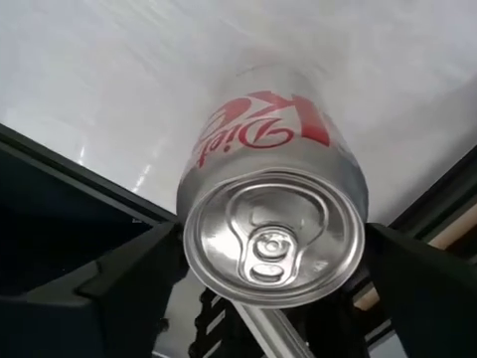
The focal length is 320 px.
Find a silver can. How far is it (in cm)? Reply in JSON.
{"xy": [273, 189], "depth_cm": 9.1}
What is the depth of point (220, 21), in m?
0.171
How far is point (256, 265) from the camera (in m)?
0.100
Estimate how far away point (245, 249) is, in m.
0.099
